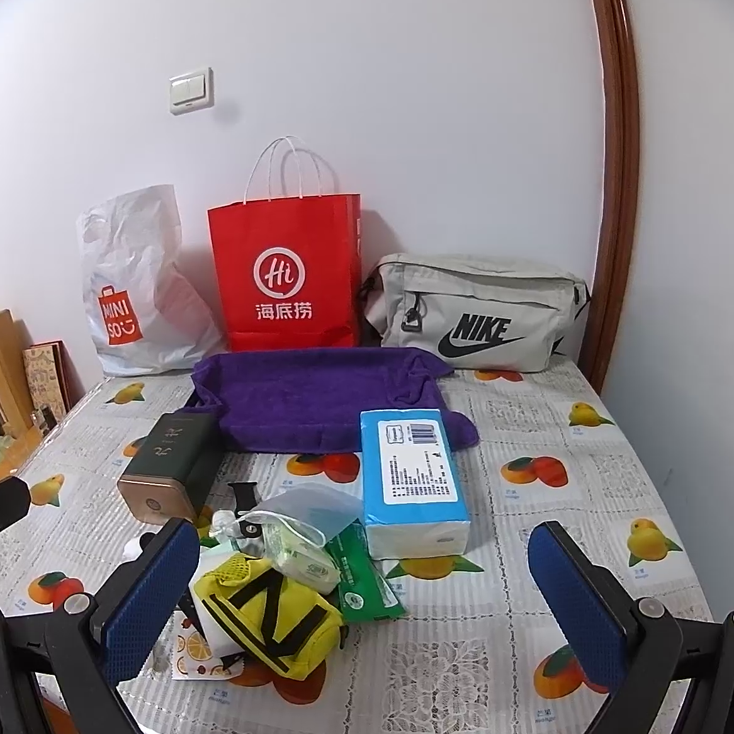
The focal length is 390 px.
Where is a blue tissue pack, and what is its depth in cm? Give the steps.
Location: (413, 503)
Opposite edges: (362, 485), (459, 481)
Apparent size = sqrt((459 - 362)**2 + (485 - 481)**2) = 97 px
Physical size ~ 8.7 cm
Depth = focal length * physical size / apparent size = 390 * 8.7 / 97 = 35.0 cm
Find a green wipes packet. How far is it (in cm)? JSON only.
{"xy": [364, 594], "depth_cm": 29.2}
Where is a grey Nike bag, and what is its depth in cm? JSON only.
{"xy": [480, 313], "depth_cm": 57.6}
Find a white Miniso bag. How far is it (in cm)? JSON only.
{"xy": [148, 318], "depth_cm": 54.1}
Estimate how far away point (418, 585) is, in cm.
31.1
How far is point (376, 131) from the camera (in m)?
0.550
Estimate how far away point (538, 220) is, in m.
0.619
